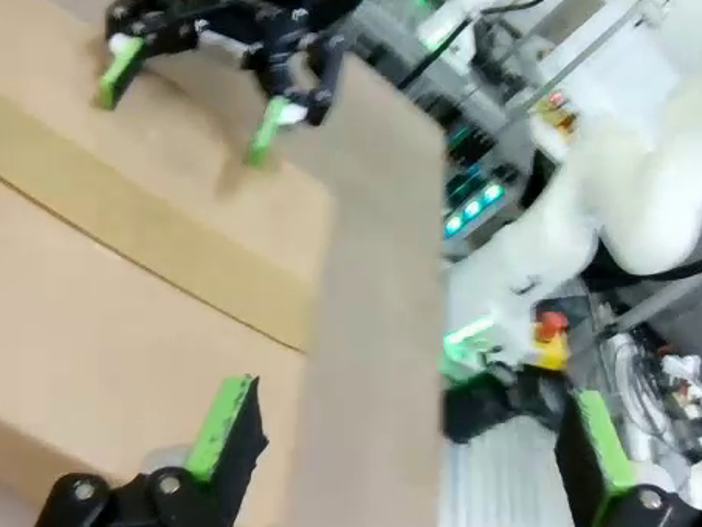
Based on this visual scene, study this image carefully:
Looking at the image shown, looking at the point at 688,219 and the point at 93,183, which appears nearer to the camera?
the point at 93,183

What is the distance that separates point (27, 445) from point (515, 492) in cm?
68.4

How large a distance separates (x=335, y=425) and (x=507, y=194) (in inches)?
78.40

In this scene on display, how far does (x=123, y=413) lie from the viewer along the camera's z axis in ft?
0.699

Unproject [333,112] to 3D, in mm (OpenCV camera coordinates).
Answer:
(-22, -188, 683)

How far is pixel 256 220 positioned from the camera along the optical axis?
32.3cm

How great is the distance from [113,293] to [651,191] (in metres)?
0.562

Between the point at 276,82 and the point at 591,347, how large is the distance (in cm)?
90.1

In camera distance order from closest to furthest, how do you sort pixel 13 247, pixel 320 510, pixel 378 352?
1. pixel 13 247
2. pixel 320 510
3. pixel 378 352

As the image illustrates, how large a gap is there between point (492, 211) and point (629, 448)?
149.4 centimetres

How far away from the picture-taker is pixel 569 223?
2.251 ft

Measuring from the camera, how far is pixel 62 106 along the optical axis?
0.893 feet

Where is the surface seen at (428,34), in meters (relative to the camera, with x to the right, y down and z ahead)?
(0.235, -0.703, 1.622)

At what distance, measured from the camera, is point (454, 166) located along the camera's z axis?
1.850 meters

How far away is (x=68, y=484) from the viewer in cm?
9.2

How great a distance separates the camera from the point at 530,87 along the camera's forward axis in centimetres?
192.0

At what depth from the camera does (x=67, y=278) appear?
22.6cm

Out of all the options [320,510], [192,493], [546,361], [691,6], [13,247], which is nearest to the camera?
[192,493]

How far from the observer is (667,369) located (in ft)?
3.456

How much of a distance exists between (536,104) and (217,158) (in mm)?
1677

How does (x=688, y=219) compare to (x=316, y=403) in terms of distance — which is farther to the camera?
(x=688, y=219)

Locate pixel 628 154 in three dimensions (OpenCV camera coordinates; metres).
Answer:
(0.340, -0.134, 0.625)

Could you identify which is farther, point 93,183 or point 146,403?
point 93,183
